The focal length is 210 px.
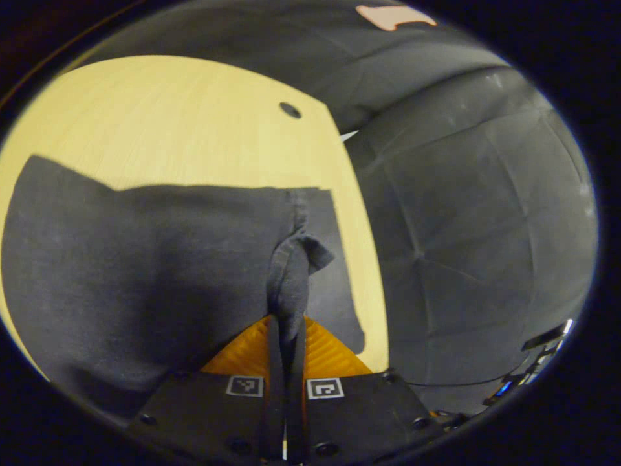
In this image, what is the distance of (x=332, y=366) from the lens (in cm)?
8.2

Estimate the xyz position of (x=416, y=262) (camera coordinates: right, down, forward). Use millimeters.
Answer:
(306, 93, 526)

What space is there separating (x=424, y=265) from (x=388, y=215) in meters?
0.193

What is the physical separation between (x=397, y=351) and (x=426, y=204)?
555 millimetres

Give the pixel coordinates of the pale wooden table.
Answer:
[167, 116]

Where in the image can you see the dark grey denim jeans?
(148, 259)

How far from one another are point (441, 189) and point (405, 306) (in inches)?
15.66

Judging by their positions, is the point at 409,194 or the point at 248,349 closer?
the point at 248,349

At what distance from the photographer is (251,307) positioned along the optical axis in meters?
0.137

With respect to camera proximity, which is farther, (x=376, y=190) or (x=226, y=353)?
(x=376, y=190)

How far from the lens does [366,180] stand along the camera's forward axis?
1.951 ft

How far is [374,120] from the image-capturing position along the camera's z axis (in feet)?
1.752

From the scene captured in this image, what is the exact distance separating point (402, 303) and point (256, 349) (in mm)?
589

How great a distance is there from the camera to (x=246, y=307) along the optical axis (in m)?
0.134

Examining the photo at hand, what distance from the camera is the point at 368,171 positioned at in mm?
586

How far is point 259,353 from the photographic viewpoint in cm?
9.0

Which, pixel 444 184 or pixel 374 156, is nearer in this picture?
pixel 444 184

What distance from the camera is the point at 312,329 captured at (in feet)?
0.418

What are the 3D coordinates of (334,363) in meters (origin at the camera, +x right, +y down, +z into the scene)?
(0.014, 0.076, 0.085)
